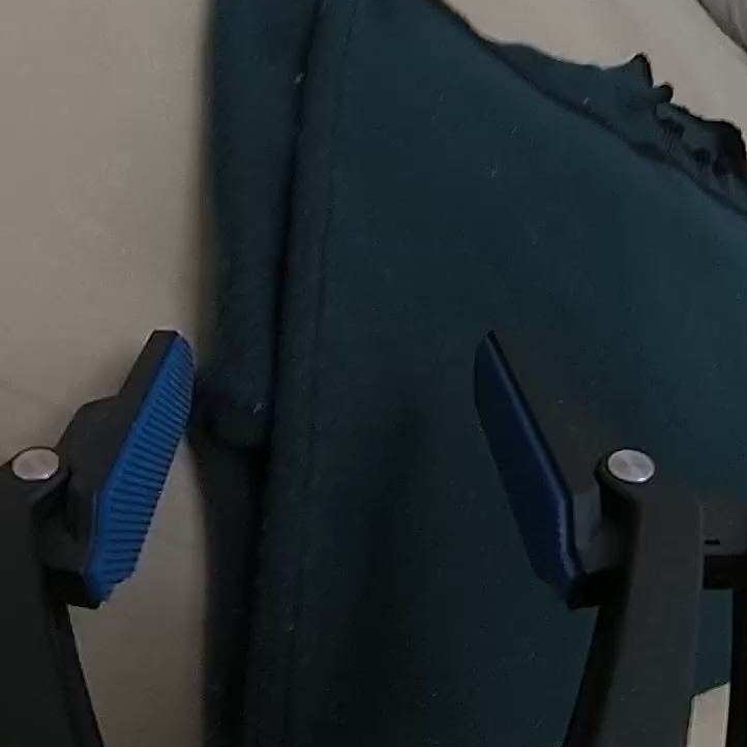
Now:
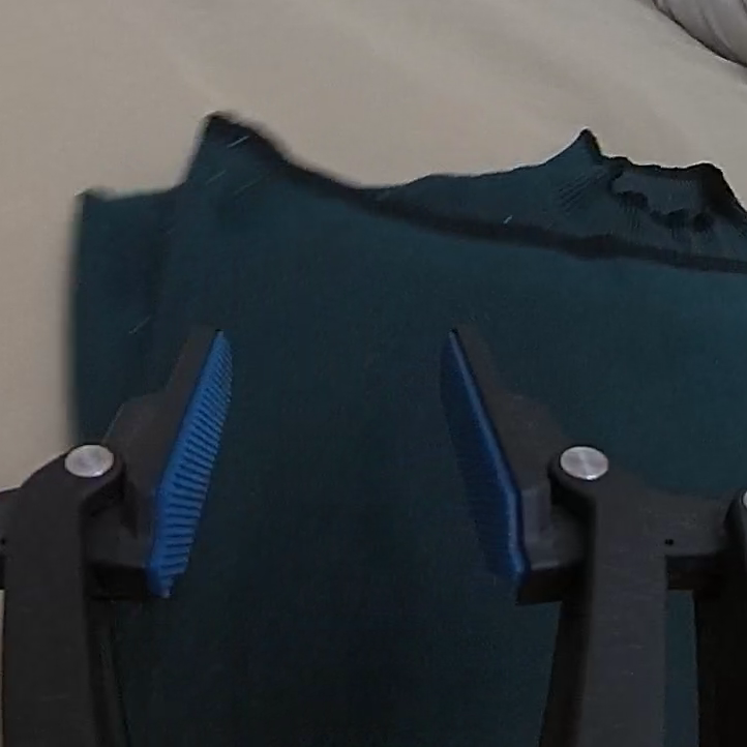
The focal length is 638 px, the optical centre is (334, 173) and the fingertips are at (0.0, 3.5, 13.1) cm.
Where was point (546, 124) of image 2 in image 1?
[603, 40]
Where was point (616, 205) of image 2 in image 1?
[657, 126]
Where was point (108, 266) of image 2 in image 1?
[261, 21]
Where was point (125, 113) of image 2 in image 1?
out of view
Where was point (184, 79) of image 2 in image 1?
out of view
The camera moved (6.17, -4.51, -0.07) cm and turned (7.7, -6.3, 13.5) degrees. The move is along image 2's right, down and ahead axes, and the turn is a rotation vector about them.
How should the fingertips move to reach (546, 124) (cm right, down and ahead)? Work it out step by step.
In image 1: (603, 40)
Lens distortion: too large to triangulate
Depth ≈ 33.2 cm
Right of the camera ≈ 11.5 cm
Down from the camera ≈ -2.6 cm
From the fingertips = (right, down, depth) - fingertips = (11.5, -2.6, 33.2) - (0.0, 3.5, 13.1) = (11.5, -6.1, 20.1) cm
Between the fingers? no
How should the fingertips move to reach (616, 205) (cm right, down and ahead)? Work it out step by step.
In image 1: (657, 126)
Lens distortion: too large to triangulate
Depth ≈ 29.2 cm
Right of the camera ≈ 13.9 cm
Down from the camera ≈ 1.6 cm
From the fingertips = (right, down, depth) - fingertips = (13.9, 1.6, 29.2) - (0.0, 3.5, 13.1) = (13.9, -1.9, 16.1) cm
Between the fingers? no
